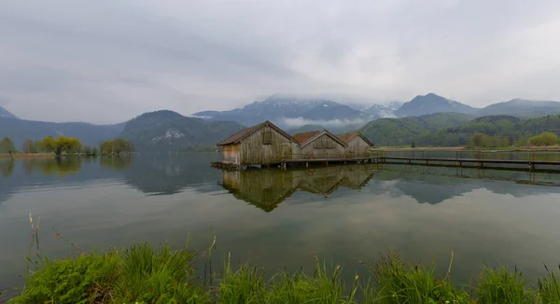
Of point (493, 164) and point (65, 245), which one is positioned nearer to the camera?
point (65, 245)

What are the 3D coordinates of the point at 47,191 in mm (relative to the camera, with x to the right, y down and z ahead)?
(-20062, 3417, 20781)

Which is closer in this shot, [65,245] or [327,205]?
[65,245]

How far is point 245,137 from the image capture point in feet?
119

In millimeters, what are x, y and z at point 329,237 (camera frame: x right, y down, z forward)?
(2009, 3435, 9703)

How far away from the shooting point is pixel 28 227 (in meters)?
11.7

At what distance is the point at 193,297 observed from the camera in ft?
14.5

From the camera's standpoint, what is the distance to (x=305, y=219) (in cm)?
1196

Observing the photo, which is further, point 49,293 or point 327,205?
point 327,205

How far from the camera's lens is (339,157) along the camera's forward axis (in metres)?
44.2

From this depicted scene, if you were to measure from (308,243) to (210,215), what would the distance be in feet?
20.7

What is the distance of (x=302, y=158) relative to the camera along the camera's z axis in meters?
41.4

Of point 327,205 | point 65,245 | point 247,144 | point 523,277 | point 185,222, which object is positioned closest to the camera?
point 523,277

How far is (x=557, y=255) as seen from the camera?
26.9ft

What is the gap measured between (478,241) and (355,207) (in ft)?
19.6

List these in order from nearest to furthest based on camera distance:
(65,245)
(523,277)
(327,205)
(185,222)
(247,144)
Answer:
(523,277)
(65,245)
(185,222)
(327,205)
(247,144)

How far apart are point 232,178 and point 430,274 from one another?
2498 cm

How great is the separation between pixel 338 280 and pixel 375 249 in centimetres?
261

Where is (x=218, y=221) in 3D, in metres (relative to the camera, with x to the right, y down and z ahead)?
(-3.06, 3.47, 12.05)

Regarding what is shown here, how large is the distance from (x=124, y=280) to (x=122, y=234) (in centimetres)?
694

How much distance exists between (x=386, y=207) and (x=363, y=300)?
9627mm

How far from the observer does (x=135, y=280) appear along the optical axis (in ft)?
15.8

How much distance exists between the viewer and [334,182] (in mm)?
23734
